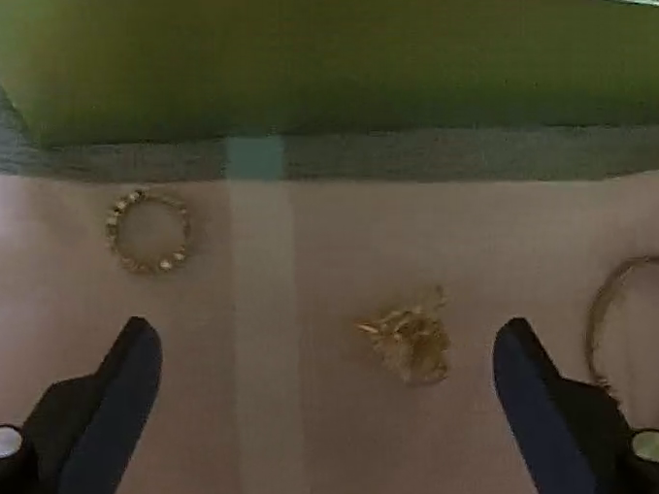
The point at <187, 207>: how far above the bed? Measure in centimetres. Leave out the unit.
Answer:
0.0
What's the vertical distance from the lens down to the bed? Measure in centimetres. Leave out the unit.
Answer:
14.7
